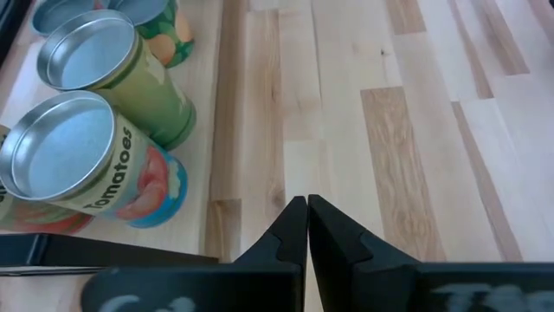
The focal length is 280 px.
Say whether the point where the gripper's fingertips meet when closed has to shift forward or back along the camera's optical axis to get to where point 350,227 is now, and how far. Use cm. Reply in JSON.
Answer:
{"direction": "back", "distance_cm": 3.4}

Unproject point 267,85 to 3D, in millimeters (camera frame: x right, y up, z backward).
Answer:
(-15, 87, -332)

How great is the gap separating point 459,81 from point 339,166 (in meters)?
0.17

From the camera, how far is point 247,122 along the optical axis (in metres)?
0.32

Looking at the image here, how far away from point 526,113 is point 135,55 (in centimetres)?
35.7

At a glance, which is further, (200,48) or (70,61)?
(200,48)

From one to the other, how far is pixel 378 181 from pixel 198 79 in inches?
8.32

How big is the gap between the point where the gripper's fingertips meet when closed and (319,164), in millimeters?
178

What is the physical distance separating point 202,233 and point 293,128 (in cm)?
14.3

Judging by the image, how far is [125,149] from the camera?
0.539 feet

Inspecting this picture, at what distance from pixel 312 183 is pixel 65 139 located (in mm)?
198

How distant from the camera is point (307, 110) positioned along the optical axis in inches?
12.27

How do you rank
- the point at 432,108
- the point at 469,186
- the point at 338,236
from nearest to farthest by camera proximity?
1. the point at 338,236
2. the point at 469,186
3. the point at 432,108

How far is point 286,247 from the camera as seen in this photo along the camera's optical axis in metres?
0.07

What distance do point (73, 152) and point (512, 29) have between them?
0.44m

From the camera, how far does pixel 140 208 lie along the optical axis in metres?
0.20

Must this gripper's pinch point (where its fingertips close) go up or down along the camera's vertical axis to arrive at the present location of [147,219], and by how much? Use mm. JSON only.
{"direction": "down", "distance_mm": 28}

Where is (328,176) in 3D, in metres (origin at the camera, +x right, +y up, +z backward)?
(0.048, -0.017, -0.279)

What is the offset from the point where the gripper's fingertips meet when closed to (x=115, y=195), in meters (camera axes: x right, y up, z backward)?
(-0.110, -0.003, -0.060)

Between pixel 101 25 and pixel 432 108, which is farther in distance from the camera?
pixel 432 108

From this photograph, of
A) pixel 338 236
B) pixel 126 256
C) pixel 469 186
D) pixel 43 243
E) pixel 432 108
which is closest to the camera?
pixel 338 236

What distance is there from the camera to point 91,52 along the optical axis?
0.19 m

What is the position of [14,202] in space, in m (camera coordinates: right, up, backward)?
(-0.174, -0.028, -0.182)

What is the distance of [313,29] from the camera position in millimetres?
358

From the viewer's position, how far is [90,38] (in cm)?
19.5

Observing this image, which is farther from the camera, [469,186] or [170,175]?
[469,186]

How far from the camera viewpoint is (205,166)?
25.1 centimetres
